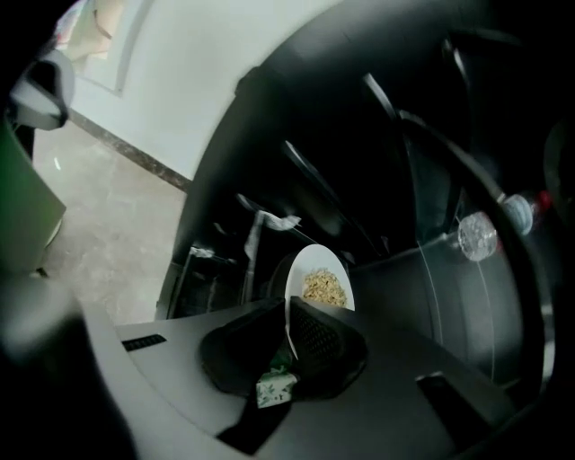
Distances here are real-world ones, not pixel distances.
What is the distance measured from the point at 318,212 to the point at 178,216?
0.525 meters

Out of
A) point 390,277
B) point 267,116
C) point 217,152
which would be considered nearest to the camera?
point 267,116

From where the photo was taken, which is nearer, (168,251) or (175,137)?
(175,137)

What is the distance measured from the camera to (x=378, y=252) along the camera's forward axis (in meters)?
0.211

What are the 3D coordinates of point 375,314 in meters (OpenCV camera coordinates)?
(0.153, 0.142, 0.190)

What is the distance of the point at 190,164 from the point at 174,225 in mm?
220

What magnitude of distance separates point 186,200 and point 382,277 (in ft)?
1.066

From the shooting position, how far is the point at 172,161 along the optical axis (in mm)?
356

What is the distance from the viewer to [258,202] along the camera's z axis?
13.6 centimetres

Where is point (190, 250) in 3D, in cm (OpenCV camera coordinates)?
(-19.3, 3.6, 23.6)

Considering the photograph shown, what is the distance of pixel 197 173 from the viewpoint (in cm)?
11.3

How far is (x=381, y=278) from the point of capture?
21.0 centimetres

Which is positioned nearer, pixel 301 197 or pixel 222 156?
pixel 222 156

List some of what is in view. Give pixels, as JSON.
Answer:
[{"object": "white plate", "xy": [297, 267]}]

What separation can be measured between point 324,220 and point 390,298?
184 millimetres

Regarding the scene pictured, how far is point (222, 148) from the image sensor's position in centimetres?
9.3

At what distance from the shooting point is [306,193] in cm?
12.8

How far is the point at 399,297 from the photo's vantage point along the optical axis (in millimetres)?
176
